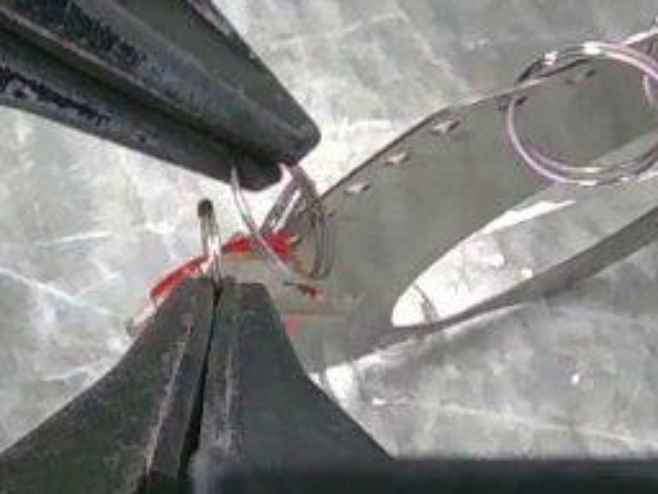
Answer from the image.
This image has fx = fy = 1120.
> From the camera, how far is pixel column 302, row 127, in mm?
162 mm, roughly.
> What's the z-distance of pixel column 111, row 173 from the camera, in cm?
Looks like 34.9 cm.
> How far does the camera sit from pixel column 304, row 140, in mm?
Close to 163 mm.
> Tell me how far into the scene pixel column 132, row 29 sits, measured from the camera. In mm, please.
Roughly 143 mm from the viewpoint.
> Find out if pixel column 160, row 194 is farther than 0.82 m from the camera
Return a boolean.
False
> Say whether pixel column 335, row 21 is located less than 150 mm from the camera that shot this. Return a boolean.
False
